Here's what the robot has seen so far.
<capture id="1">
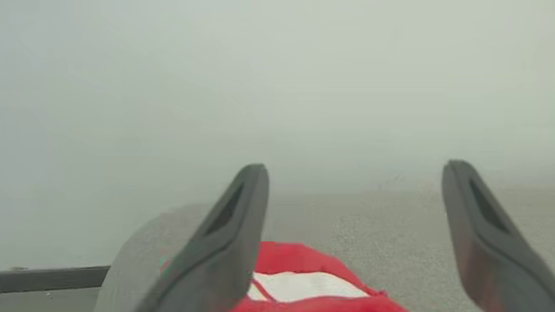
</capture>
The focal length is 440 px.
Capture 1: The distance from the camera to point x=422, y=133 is 74.3cm.
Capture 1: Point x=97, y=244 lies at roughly 80.7cm from the camera.
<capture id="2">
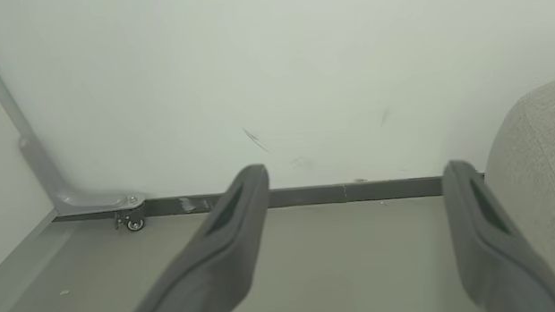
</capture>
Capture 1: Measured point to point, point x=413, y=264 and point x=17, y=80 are 59.2cm apart.
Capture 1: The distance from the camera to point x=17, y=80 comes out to 66.9cm.
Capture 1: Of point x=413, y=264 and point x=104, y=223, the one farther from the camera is point x=104, y=223.
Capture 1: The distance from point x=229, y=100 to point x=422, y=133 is 32.5cm.
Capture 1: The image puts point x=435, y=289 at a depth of 36.2cm.
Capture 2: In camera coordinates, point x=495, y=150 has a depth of 54.1cm.
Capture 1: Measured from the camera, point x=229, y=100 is 69.9cm away.
